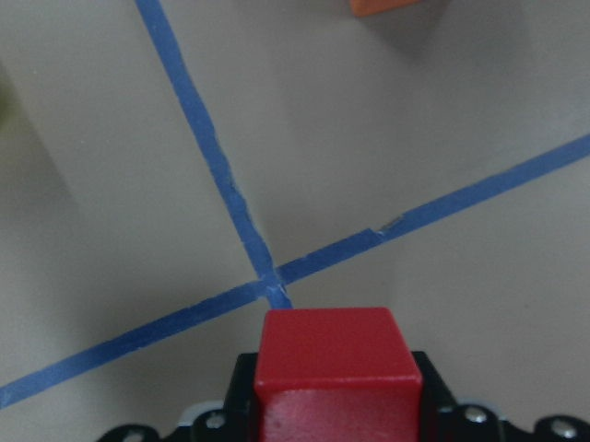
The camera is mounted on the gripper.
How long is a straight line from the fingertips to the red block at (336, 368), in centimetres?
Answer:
About 3.0cm.
